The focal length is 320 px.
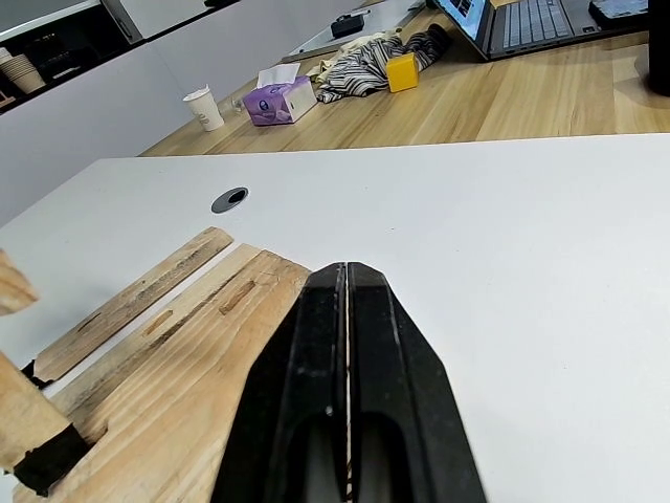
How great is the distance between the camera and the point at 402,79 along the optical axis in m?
0.552

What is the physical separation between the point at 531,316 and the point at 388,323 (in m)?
0.183

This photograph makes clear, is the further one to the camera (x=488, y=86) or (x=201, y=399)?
(x=488, y=86)

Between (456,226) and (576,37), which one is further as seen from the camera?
(576,37)

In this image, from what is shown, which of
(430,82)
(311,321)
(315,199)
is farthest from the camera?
(430,82)

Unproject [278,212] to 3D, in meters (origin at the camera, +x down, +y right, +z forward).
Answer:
(-0.065, -0.079, 0.402)

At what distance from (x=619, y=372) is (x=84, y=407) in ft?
1.199

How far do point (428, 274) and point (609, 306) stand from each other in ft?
0.376

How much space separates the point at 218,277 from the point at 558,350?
0.280 metres

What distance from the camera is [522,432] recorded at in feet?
0.547

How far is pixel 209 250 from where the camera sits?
370mm

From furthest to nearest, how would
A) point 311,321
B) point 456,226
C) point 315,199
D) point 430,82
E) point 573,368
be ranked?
point 430,82 → point 315,199 → point 456,226 → point 573,368 → point 311,321

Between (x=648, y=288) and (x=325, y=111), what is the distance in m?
0.582

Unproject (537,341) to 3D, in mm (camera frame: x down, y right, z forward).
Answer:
(48, 121, 196)

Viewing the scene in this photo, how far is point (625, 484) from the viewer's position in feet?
0.459

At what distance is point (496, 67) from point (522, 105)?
145mm

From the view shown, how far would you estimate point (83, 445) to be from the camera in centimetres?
21.8

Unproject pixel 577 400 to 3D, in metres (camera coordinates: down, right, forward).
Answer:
(0.073, 0.125, 0.168)

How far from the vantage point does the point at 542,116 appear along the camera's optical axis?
36.6 cm

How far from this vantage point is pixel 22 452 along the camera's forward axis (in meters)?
0.195

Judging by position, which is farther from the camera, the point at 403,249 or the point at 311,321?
the point at 403,249

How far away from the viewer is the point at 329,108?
0.632 meters

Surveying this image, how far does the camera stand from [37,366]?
0.312 meters
